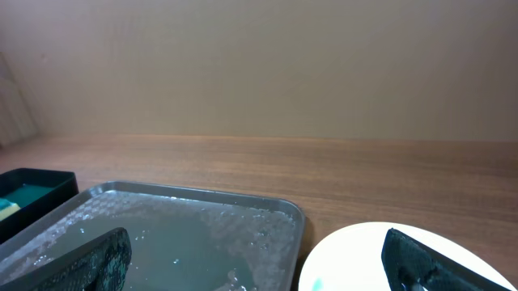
Before approaching the plates at column 365, row 259, how far must I move horizontally and vertically to be lined up (centimeters)? Format: JSON Use signs: + is right and down. -> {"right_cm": 11.9, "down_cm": 16.4}
